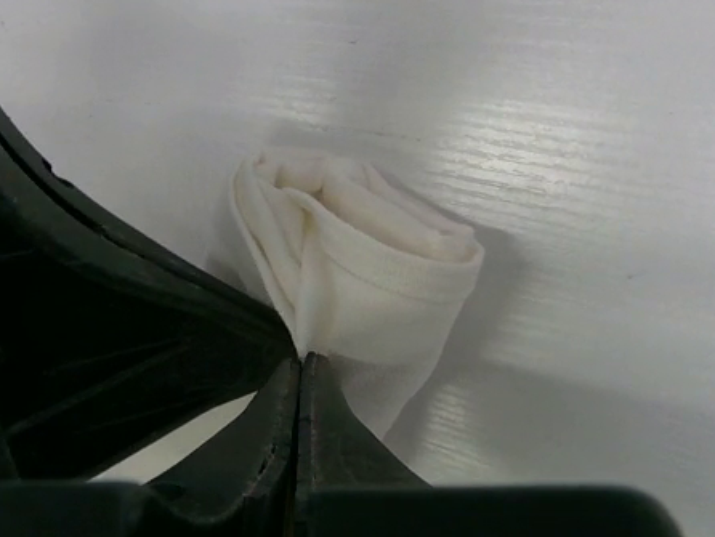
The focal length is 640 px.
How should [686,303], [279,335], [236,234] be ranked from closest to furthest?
[686,303], [279,335], [236,234]

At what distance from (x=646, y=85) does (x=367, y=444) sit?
0.112 m

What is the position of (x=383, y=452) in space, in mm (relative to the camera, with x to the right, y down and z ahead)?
(4, 26, 89)

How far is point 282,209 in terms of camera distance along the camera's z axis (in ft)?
0.524

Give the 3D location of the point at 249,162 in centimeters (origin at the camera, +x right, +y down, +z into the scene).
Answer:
(-2.9, -2.8, 16.7)

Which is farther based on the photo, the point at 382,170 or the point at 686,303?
the point at 382,170

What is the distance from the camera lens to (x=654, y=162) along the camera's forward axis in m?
0.151

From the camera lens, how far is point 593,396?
0.523ft

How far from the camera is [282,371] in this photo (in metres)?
0.131

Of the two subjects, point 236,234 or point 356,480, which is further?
point 236,234

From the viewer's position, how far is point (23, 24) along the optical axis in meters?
0.242

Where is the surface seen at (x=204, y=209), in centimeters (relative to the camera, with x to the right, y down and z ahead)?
(-5.1, -2.0, 20.9)

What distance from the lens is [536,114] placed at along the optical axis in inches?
6.40

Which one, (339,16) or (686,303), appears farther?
(339,16)

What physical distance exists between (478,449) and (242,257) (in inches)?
3.56

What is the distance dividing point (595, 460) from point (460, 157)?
0.279 feet

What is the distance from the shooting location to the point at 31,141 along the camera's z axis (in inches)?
9.57

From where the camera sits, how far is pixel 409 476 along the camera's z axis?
81 millimetres

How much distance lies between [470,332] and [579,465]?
4.3cm

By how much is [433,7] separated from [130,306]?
11.1cm

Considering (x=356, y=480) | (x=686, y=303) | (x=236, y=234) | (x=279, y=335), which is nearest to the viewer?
(x=356, y=480)

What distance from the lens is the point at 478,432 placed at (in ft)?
0.565

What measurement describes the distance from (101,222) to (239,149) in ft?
0.220
